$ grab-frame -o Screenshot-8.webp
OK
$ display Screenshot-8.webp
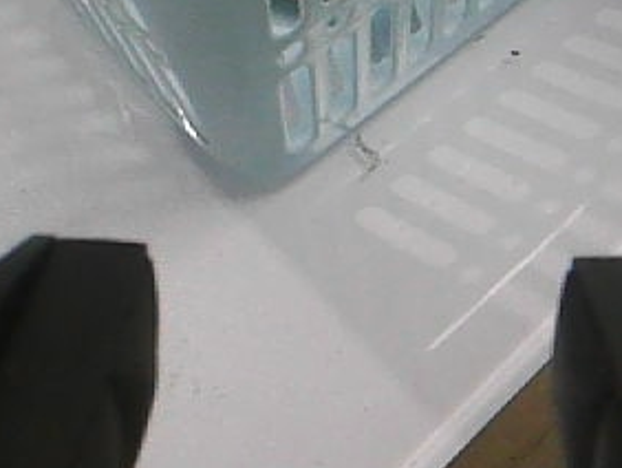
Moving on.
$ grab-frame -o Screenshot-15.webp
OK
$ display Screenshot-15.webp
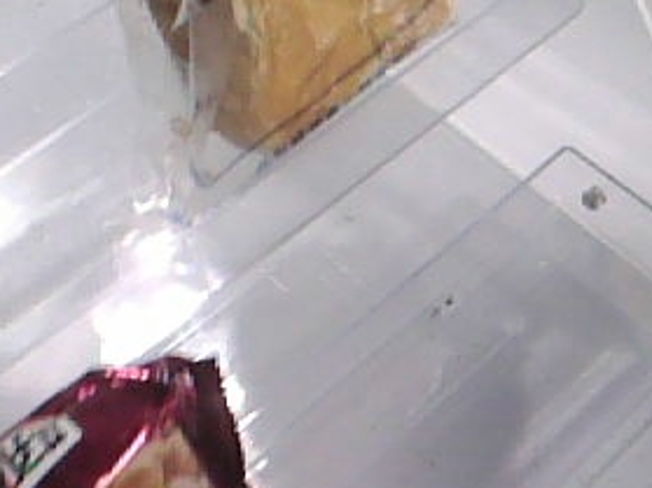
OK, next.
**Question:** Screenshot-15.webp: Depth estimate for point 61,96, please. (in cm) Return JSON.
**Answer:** {"value_cm": 47.5}

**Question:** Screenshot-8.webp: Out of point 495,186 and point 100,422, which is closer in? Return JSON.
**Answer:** {"value": "point 100,422"}

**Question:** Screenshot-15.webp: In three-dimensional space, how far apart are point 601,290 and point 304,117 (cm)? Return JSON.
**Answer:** {"value_cm": 15.9}

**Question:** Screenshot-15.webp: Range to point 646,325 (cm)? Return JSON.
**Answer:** {"value_cm": 39.9}

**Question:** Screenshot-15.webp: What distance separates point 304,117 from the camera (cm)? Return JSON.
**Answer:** {"value_cm": 29.9}

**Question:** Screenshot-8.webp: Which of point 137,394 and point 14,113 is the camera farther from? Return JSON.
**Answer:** {"value": "point 14,113"}

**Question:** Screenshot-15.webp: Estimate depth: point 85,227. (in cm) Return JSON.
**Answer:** {"value_cm": 43.6}

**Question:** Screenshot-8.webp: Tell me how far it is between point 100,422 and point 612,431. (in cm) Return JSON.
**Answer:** {"value_cm": 4.3}

